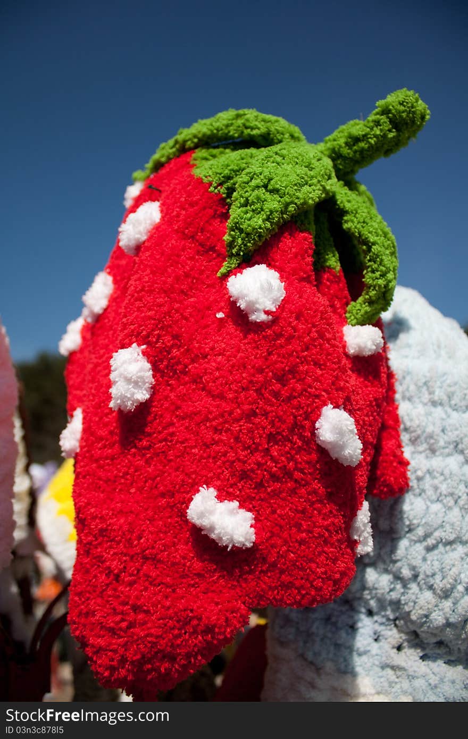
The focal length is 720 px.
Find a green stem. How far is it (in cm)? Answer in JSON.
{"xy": [376, 134], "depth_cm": 38.3}
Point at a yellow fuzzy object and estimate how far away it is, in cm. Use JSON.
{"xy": [59, 518], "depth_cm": 57.4}
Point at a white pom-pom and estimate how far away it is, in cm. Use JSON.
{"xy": [130, 378], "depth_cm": 36.1}
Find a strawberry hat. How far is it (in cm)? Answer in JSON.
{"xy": [233, 391], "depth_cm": 35.0}
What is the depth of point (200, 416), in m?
0.36
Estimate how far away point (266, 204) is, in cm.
35.4
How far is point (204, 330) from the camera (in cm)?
36.8
